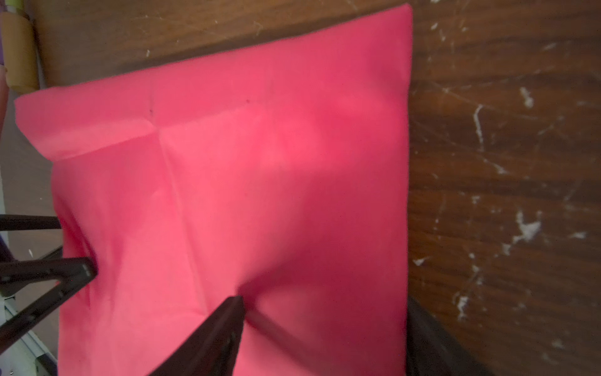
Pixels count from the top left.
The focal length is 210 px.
What's the remaining forward stroke to the pink cloth at (x=260, y=146)? 2.2 cm
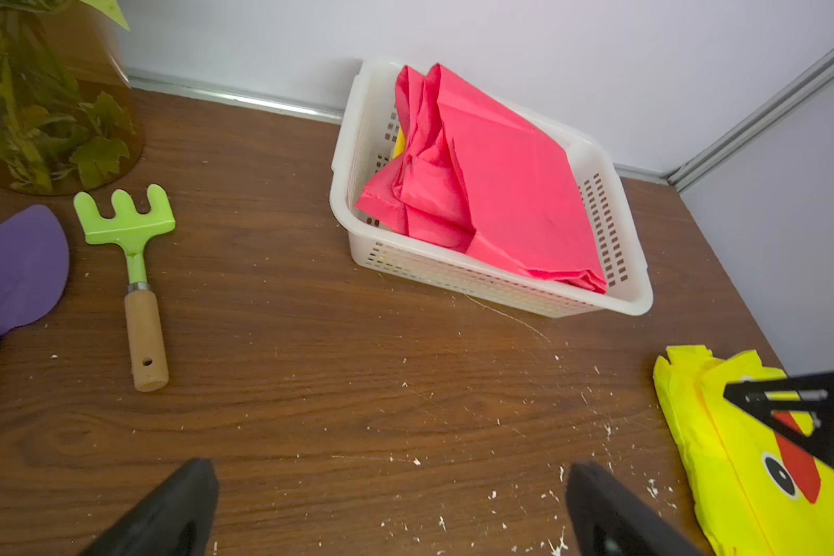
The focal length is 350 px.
What's the remaining forward stroke to the green toy rake at (x=129, y=220)? 25.3 cm
